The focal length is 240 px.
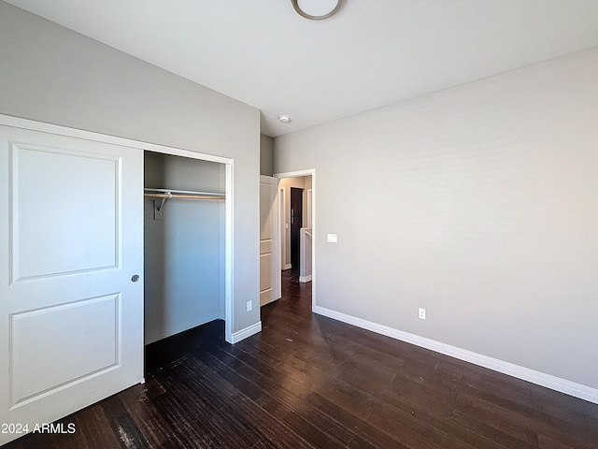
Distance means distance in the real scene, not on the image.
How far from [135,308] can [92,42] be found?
2.14 m

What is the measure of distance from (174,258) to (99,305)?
3.71 feet

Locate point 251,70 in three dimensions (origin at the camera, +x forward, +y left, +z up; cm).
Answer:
(228, 44, 144)

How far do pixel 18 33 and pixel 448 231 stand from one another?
3.82m

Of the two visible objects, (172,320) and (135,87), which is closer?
(135,87)

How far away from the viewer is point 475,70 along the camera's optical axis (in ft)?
7.45

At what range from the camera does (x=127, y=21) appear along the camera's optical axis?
5.57 feet

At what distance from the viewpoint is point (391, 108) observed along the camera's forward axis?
9.79ft

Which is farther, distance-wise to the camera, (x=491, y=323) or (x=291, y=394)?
(x=491, y=323)

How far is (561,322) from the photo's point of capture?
2.10 meters

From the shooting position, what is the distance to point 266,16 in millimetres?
1646

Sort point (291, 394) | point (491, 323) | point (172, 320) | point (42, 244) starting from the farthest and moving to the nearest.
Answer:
point (172, 320) > point (491, 323) > point (291, 394) > point (42, 244)

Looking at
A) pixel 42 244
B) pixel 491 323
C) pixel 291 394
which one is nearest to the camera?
pixel 42 244

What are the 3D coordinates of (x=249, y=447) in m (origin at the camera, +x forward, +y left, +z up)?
(1.56, 0.32, -1.43)

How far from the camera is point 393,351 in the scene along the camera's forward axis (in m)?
2.73

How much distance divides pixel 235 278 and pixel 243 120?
1.89 meters

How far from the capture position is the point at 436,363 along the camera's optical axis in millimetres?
2504

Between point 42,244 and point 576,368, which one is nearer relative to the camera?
point 42,244

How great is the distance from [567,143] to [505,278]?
1.26 meters

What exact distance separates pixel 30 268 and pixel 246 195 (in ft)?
6.21

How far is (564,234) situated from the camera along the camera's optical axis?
208 centimetres

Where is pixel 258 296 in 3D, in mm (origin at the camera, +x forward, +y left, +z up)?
(3174, 529, -930)

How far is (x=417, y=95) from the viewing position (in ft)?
9.07
